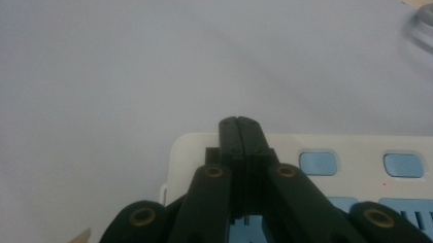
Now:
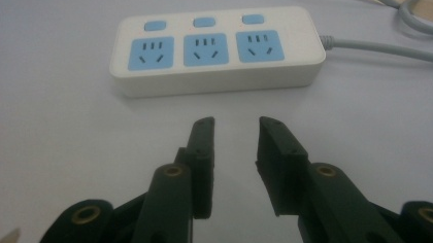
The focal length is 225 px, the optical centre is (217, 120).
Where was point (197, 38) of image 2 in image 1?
hidden
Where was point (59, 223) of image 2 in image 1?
on the gripper
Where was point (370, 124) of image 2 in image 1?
out of view
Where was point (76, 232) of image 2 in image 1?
on the gripper
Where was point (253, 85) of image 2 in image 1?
out of view
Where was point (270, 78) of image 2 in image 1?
out of view
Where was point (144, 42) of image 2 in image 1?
hidden
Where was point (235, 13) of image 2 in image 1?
[370, 147]
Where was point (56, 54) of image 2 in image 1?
[70, 155]
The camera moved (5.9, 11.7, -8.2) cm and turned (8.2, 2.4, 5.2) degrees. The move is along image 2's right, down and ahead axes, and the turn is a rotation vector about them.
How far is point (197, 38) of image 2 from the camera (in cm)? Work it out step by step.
In image 1: hidden, so can't triangulate
Depth by eye ≈ 18.2 cm
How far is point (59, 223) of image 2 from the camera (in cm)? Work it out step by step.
In image 1: it moves with the camera, so can't triangulate
Depth by eye ≈ 5.4 cm
